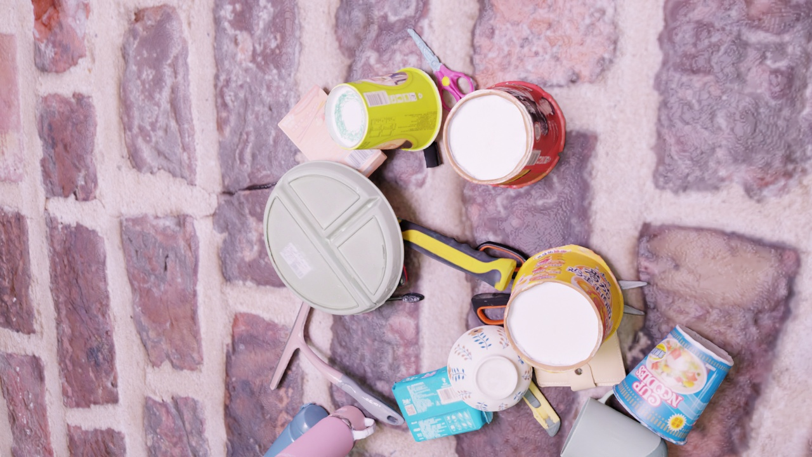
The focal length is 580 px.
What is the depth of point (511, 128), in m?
0.65
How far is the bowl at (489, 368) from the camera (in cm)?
75.9
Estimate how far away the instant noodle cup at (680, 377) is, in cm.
67.7
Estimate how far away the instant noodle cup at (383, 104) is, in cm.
74.6
